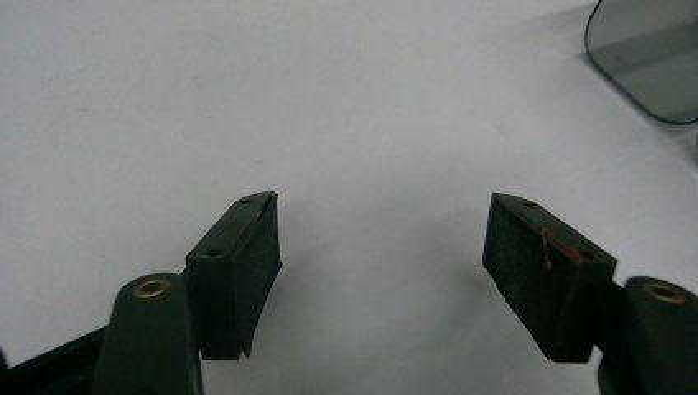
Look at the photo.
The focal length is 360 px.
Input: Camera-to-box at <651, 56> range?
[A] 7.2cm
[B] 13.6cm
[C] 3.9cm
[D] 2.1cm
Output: B
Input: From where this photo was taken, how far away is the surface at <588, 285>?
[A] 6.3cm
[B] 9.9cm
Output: A
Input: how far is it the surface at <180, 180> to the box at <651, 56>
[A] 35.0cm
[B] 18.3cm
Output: B
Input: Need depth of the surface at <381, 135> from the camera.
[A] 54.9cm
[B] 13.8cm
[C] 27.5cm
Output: B
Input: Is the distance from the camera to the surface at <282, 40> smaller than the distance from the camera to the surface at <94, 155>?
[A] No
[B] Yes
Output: A
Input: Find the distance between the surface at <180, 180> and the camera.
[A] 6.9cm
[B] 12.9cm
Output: B
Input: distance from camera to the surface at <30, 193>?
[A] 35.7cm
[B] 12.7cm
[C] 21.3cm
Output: B
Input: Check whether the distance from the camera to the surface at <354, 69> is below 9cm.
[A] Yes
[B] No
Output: B
